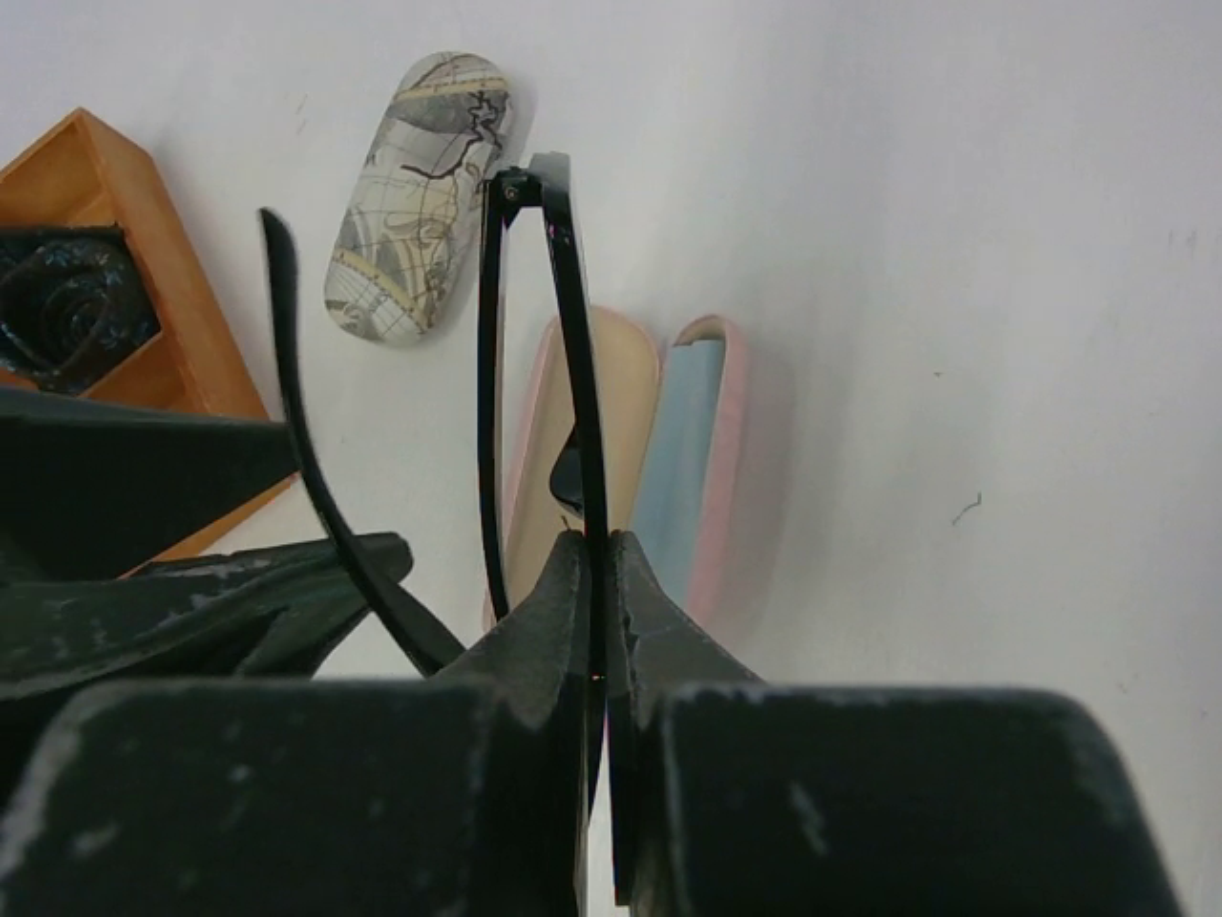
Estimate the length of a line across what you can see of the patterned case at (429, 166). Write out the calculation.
Physical span ≈ 15.6 cm
Endpoints: (372, 339), (467, 54)
Span in the image = √((467 - 372)² + (339 - 54)²) = 300 px
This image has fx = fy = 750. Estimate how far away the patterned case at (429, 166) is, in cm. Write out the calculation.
Distance from the camera = focal length × physical span / span in the image = 750 × 15.6 / 300 = 39.0 cm
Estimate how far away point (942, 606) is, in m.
0.298
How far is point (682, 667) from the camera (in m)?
0.082
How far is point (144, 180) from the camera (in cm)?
44.2
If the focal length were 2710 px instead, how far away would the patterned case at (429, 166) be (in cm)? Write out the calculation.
Distance from the camera = focal length × physical span / span in the image = 2710 × 15.6 / 300 = 140.9 cm
